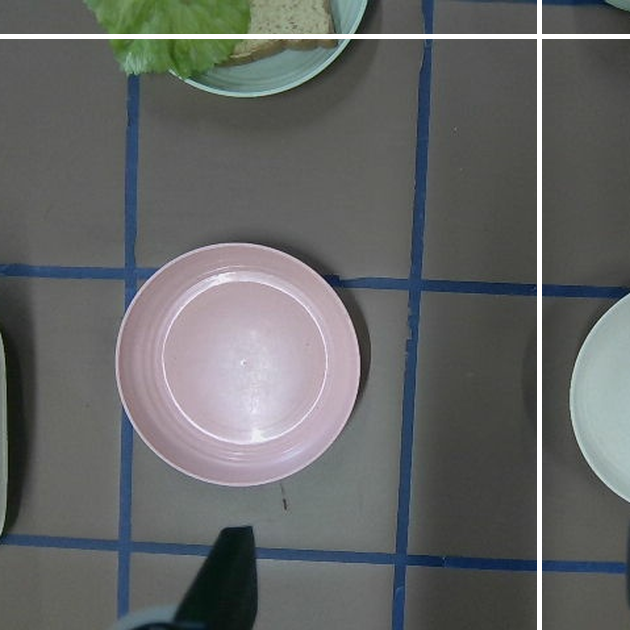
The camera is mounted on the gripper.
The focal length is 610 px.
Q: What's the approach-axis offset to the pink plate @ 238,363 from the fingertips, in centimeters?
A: ~36 centimeters
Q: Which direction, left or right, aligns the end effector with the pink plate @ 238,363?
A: Left
